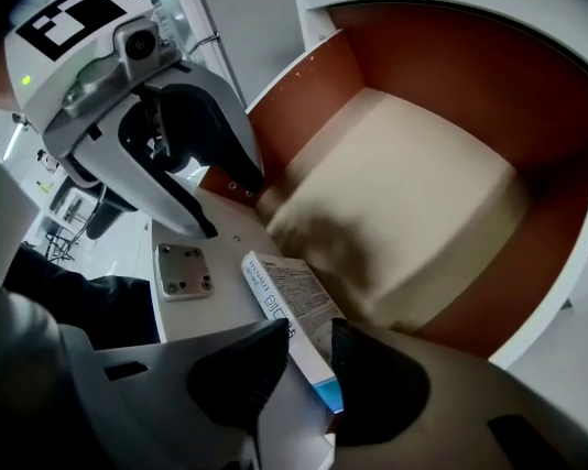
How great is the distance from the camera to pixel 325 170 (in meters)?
0.20

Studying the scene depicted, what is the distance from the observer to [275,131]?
191 mm

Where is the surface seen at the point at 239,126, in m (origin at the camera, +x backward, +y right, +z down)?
(-0.093, -0.036, -0.069)

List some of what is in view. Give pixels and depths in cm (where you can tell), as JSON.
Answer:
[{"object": "white panel", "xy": [178, 320], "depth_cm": 7.9}, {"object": "small metal plate", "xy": [183, 272], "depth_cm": 9.9}, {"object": "small box", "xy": [289, 294], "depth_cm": 12.2}, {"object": "open drawer", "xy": [477, 73]}]

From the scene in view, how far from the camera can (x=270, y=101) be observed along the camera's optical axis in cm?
16.0

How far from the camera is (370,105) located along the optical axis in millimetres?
174

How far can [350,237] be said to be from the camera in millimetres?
167

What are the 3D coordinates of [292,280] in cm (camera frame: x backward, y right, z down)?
(-13.9, -0.2, 3.9)

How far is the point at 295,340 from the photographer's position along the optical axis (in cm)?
10.2

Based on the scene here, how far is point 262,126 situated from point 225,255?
15.5 centimetres

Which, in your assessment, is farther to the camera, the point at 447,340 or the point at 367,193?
the point at 367,193

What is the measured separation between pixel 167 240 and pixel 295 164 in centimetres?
18.5

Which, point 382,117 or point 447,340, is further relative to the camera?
point 382,117

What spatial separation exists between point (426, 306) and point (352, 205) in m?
0.12

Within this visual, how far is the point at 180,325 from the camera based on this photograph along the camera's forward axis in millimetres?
78

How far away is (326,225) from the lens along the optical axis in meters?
0.19

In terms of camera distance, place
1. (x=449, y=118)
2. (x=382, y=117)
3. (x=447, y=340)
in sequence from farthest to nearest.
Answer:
(x=382, y=117) > (x=449, y=118) > (x=447, y=340)

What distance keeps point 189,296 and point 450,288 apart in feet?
0.65
